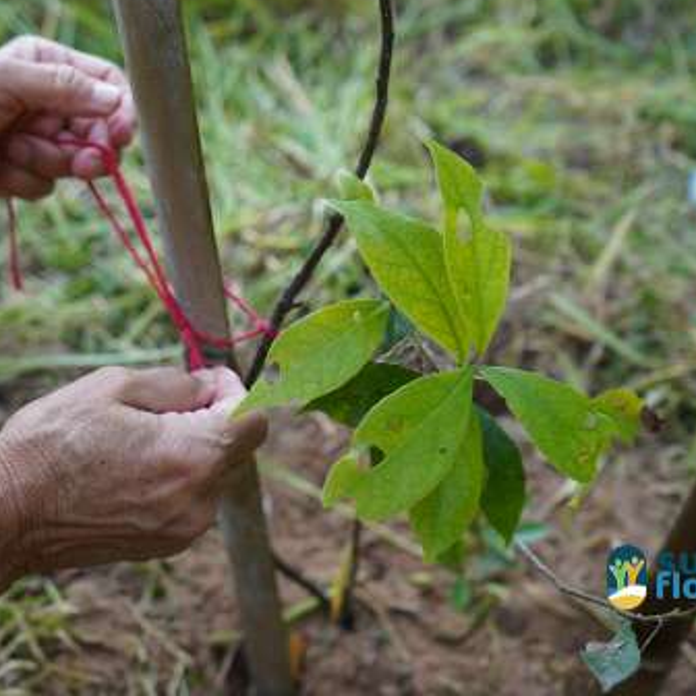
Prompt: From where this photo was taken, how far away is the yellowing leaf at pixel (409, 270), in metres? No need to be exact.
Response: 0.72

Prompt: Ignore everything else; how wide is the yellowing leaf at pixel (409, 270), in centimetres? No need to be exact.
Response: 4

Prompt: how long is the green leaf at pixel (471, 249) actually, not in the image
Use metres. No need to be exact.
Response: 0.10

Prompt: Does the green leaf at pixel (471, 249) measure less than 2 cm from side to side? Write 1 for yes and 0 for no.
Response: 0

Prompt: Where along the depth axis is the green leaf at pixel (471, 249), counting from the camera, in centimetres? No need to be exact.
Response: 72

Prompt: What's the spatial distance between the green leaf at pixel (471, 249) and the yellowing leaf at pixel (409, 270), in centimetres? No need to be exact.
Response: 3

